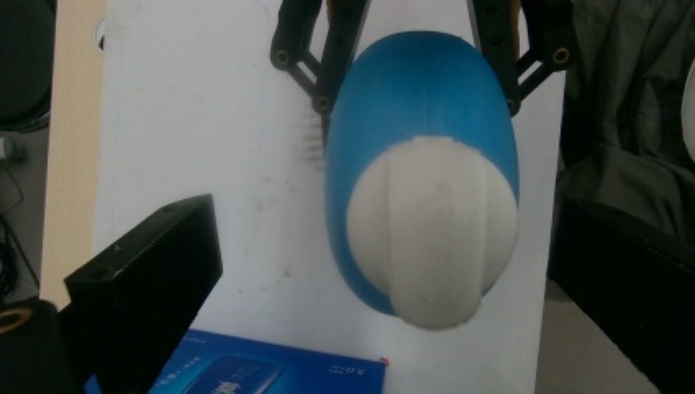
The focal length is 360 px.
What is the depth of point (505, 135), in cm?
9.0
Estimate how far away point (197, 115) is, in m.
0.40
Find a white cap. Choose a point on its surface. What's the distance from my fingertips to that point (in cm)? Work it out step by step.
Where the fingertips would meet: pixel (378, 220), depth ~ 11.4 cm
White cap: pixel (433, 202), depth ~ 6.6 cm
Forward = object depth - fingertip depth = 6.6 - 11.4 = -4.8 cm
Right of the fingertips ~ 0.6 cm
Down from the fingertips ~ -0.6 cm
Straight-line distance = sqrt(forward**2 + right**2 + down**2) = sqrt((-4.8)**2 + 0.6**2 + (-0.6)**2) = 4.9 cm
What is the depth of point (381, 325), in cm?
36.6
